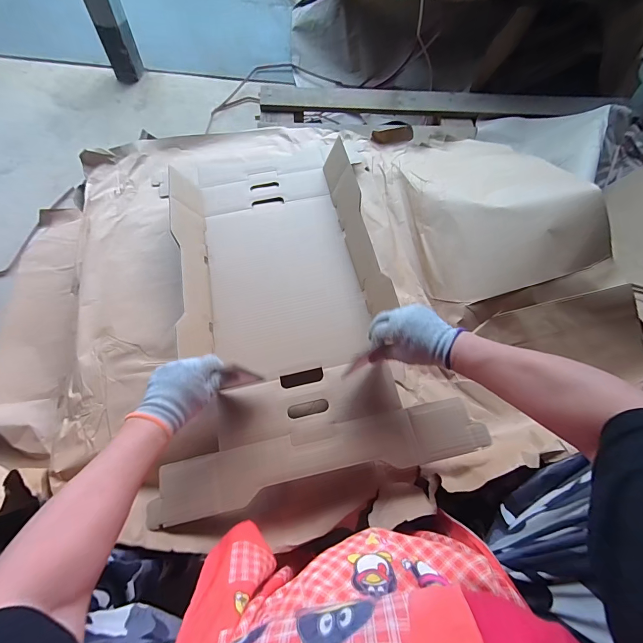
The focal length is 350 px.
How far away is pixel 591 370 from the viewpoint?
324 mm

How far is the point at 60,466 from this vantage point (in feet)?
1.732

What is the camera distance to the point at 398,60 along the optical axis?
121.4cm

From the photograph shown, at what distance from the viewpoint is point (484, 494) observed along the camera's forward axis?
0.563 metres

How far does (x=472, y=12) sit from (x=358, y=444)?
118.6cm

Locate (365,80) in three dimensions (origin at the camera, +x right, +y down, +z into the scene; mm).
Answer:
(162, -895, 1279)

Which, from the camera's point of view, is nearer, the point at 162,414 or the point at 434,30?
the point at 162,414

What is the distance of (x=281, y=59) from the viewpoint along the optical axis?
1247mm

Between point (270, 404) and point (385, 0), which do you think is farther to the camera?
point (385, 0)

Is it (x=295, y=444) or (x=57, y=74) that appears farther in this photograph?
(x=57, y=74)

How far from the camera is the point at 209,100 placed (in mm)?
1179

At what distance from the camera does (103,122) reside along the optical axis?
1.135m

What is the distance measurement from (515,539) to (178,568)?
1.564 ft

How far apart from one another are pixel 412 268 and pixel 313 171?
0.310 meters

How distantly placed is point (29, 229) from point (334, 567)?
1.114 m

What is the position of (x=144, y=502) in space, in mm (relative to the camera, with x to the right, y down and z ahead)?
(-254, 260, 496)

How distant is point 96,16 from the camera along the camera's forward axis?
1.048 m

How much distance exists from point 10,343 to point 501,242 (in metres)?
1.086

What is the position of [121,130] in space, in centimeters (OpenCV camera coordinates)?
(-64.9, -62.0, 112.1)

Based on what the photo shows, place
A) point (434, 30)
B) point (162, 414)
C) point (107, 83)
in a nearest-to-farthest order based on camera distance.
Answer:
point (162, 414) → point (434, 30) → point (107, 83)

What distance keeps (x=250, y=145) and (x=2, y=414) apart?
30.94 inches

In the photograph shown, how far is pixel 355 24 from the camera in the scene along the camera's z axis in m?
1.179

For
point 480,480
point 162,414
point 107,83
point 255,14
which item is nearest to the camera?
point 162,414
